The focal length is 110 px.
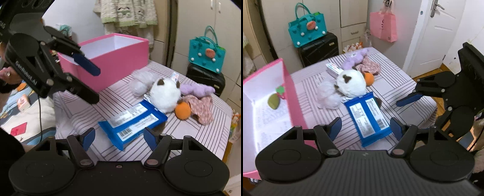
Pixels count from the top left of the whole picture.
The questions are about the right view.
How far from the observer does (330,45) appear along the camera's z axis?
87.9 cm

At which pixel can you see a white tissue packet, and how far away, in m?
[333,69], 0.340 m

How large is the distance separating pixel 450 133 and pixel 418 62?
1185mm

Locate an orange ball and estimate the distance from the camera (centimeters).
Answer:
(369,78), 33.6 centimeters

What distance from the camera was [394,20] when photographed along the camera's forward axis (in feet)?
2.616

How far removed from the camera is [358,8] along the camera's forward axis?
3.161 feet

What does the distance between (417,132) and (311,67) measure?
43.0cm

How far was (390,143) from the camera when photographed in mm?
248

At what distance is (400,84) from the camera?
1.223 ft

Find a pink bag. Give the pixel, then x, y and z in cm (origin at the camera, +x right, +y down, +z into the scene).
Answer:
[383, 26], at (17.6, -62.6, 91.7)

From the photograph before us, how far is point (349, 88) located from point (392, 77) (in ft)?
0.594

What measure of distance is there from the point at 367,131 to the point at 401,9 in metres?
0.970

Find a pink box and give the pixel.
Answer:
[288,89]

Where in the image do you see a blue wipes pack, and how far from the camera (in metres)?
[368,119], 0.268 metres

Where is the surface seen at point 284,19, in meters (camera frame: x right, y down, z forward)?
(-0.660, -0.608, 0.601)

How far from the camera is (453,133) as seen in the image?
115mm

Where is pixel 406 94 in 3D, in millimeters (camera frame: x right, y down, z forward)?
(134, 4, 348)

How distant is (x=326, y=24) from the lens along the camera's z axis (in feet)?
2.988

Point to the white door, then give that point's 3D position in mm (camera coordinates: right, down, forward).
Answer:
(436, 34), at (745, -608, 882)

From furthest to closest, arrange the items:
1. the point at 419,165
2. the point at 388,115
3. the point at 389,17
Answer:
1. the point at 389,17
2. the point at 388,115
3. the point at 419,165

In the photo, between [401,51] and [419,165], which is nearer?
[419,165]

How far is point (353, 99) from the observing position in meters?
0.302
